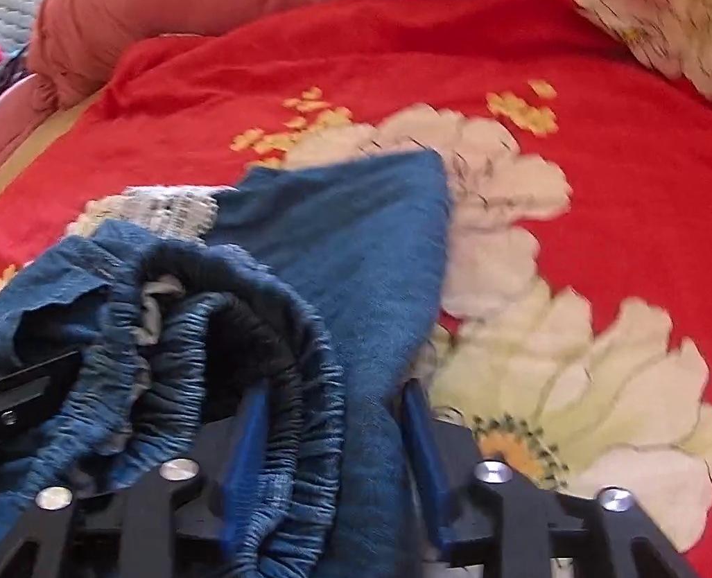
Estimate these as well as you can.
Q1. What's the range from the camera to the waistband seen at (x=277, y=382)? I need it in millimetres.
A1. 108 millimetres

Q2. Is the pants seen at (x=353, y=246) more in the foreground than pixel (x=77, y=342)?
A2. no

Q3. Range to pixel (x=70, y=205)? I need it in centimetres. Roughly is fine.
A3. 29 centimetres

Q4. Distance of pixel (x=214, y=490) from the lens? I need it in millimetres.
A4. 71 millimetres

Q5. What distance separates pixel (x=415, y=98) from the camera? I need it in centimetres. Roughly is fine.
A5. 26 centimetres

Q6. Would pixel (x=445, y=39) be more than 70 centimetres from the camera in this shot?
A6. no

